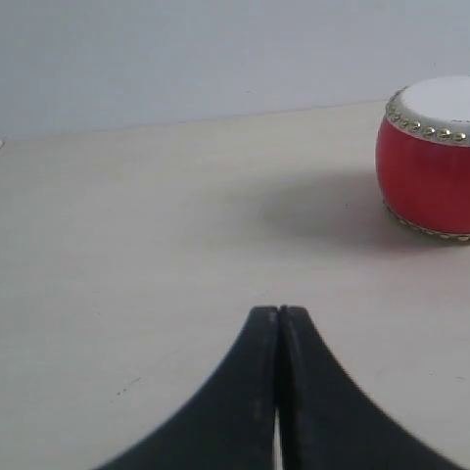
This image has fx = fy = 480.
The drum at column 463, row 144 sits 271 mm from the gripper's fingertips.
